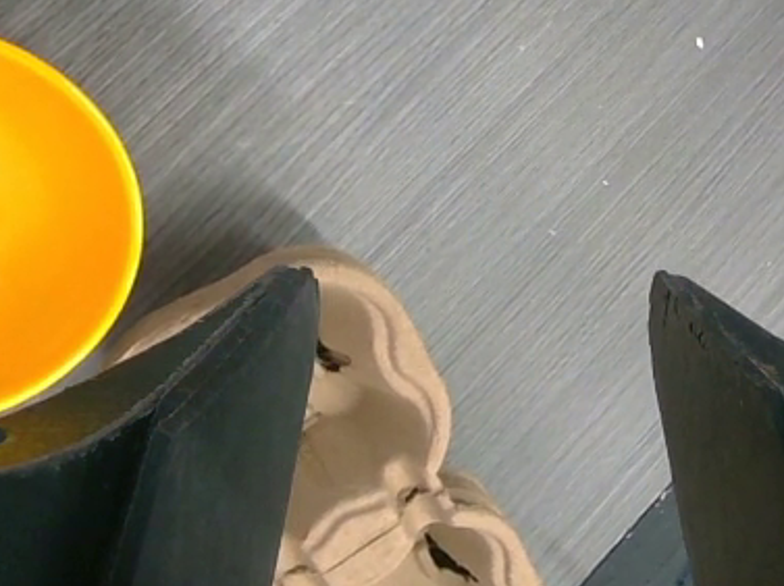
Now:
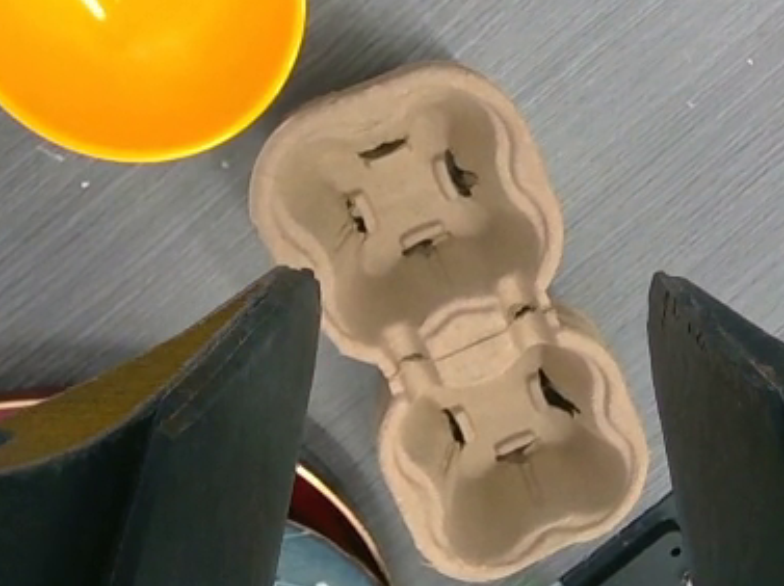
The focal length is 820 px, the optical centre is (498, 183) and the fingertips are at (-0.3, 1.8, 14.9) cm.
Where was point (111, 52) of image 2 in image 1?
out of view
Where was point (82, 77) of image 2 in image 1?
out of view
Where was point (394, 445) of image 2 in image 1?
out of view
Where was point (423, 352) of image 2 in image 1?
[308, 564]
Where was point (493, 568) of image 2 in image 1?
out of view
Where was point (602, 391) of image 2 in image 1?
[501, 562]
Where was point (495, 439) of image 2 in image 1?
out of view
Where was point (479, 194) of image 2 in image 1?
[351, 372]
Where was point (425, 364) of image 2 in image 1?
[311, 577]
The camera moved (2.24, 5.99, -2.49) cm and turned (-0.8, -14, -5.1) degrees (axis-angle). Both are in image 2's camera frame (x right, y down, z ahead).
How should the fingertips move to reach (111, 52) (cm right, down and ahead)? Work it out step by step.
Match in image 1: out of view, so can't triangulate
Depth by eye: about 29.3 cm
Right of the camera: about -14.0 cm
Down from the camera: about -4.7 cm
From the fingertips = (right, down, depth) - fingertips = (-14.0, -4.7, 29.3) - (-0.3, 1.8, 14.9) = (-13.7, -6.5, 14.4) cm
Between the fingers? no
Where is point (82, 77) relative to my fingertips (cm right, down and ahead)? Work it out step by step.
Match in image 1: out of view, so can't triangulate
Depth by eye: about 28.5 cm
Right of the camera = (x - centre x) * depth / focal length = (82 - 498) * 28.5 / 820 = -14.5 cm
Down from the camera = (y - centre y) * depth / focal length = (77 - 183) * 28.5 / 820 = -3.7 cm
From the fingertips = (right, down, depth) - fingertips = (-14.5, -3.7, 28.5) - (-0.3, 1.8, 14.9) = (-14.2, -5.5, 13.6) cm
Between the fingers? no
